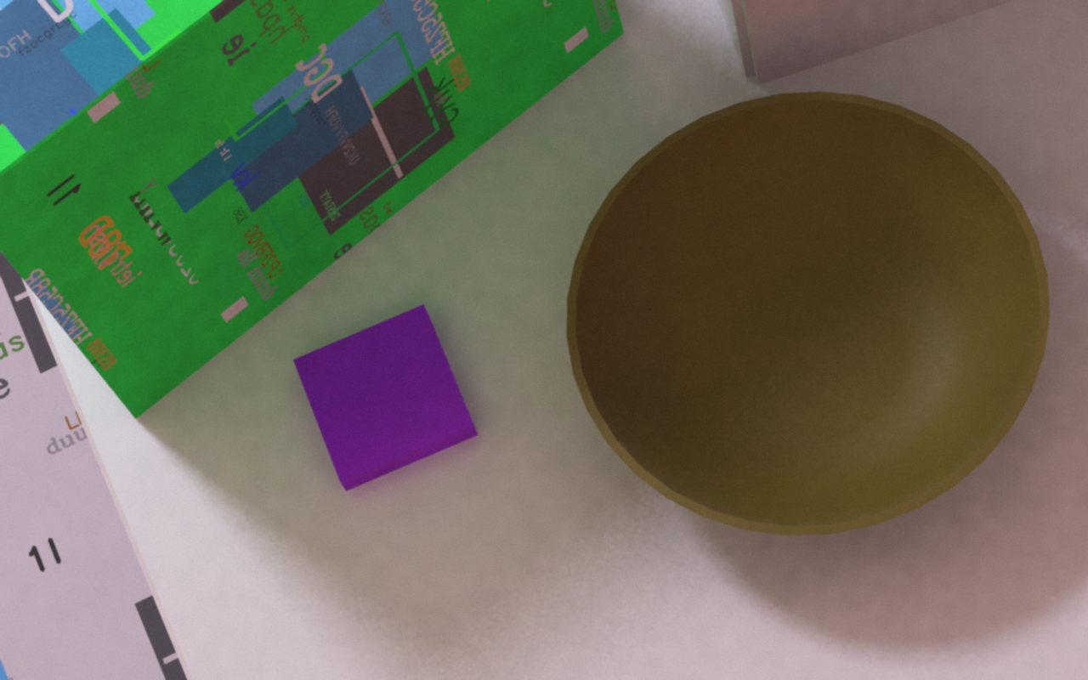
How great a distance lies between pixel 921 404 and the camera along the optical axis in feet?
2.98

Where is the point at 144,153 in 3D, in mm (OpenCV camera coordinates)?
(-119, -55, 841)

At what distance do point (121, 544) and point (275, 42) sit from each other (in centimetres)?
102.1

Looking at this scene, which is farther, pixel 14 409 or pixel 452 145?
pixel 14 409

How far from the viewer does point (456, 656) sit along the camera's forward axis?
0.91 metres

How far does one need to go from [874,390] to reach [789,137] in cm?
8.8

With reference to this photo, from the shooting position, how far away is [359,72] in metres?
0.89

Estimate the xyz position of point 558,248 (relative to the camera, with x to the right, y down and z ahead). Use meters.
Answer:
(0.005, -0.031, 0.956)

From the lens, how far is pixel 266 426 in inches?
37.31

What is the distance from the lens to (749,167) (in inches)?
36.69

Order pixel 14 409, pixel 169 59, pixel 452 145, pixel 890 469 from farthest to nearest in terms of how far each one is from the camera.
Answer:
pixel 14 409
pixel 452 145
pixel 890 469
pixel 169 59

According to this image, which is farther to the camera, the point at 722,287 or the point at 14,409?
the point at 14,409

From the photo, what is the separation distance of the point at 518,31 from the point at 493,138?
0.176 feet

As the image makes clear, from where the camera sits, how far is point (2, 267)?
1.91 meters

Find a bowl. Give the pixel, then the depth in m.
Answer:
(807, 313), 0.929 m

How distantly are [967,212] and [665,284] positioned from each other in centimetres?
10.1

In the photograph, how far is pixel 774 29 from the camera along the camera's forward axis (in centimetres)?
93.7

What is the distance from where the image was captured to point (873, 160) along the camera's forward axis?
0.93 metres
